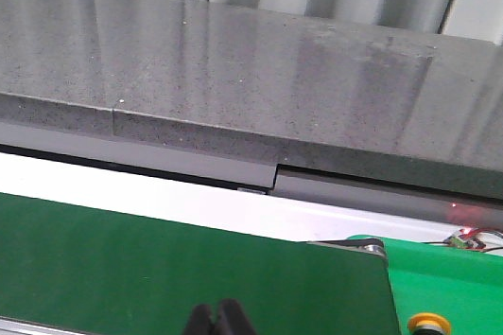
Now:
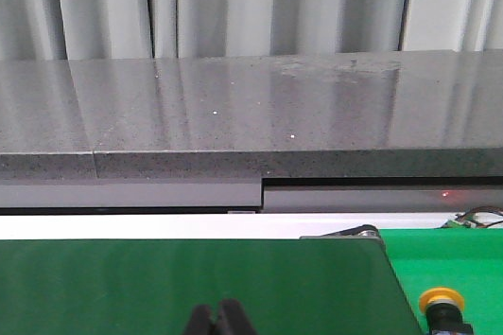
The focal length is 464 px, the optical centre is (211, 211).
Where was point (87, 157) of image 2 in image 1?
[106, 114]
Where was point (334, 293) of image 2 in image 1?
[331, 310]
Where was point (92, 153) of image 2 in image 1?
[111, 111]
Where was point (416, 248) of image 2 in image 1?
[416, 262]
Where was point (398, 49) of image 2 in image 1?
[438, 32]
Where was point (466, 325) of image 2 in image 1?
out of view
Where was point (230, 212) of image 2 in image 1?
[239, 189]
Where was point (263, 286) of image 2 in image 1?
[264, 290]
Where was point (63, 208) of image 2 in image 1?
[75, 158]
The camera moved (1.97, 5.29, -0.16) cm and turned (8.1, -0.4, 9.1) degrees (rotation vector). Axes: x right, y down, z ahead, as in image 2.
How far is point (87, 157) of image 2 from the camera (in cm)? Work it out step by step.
Match in image 1: (106, 114)
Lens distortion: small
Without the rotation = (106, 114) rotated by (-8.1, 0.4, -9.1) degrees = (102, 198)
Shift in y = 198 - 157 = 41 px
Pixels from centre = 198 - 211 = -13 px
Depth = (focal length * move down - pixels from centre * move ahead) / shift = (464 * 5.29 - (-13) * (-0.16)) / 41 = (2454.56 - 2.08) / 41 = 2452.48 / 41 = 59.8 cm
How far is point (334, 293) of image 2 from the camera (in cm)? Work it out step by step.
Match in image 1: (331, 310)
Lens distortion: small
Without the rotation = (331, 310) rotated by (-8.1, 0.4, -9.1) degrees = (359, 359)
Shift in y = 359 - 293 = 66 px
Pixels from centre = 359 - 211 = 148 px
Depth = (focal length * move down - pixels from centre * move ahead) / shift = (464 * 5.29 - 148 * (-0.16)) / 66 = (2454.56 - (-23.68)) / 66 = 2478.24 / 66 = 37.5 cm
